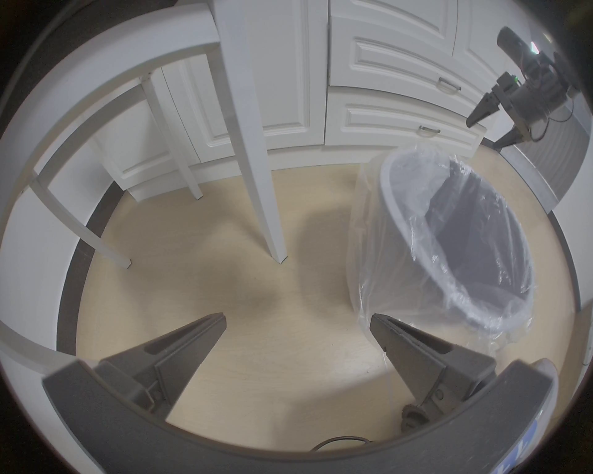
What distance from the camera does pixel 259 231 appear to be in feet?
1.309

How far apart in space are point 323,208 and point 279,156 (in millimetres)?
233

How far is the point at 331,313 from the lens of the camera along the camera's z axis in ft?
0.952

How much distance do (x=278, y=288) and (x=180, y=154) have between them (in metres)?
0.436

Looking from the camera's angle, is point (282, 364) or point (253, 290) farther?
point (253, 290)

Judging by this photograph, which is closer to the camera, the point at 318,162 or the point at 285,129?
the point at 285,129

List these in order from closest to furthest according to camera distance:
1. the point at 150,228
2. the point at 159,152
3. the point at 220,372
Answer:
the point at 220,372
the point at 159,152
the point at 150,228

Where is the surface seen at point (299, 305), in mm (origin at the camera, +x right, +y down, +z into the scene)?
(7, 133, 301)

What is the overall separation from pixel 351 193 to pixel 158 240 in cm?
60.9

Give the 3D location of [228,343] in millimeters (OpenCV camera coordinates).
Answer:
(-132, 205, 261)

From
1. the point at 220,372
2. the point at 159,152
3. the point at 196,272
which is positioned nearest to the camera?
the point at 220,372

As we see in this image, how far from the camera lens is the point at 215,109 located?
12.63 inches

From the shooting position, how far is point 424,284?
3.44 inches

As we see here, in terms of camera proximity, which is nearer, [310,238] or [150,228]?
[310,238]

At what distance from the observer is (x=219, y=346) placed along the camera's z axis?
257 millimetres

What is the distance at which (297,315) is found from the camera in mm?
291

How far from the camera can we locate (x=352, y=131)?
0.427 meters

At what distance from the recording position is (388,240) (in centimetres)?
11.5

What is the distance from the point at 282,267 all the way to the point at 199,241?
24.0 centimetres

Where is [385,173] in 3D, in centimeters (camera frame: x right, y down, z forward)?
(8.5, -6.1, 13.4)

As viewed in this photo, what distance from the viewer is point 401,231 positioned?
101 mm

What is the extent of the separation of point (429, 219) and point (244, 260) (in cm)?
37.5

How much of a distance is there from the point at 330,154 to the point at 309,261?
1.241 feet
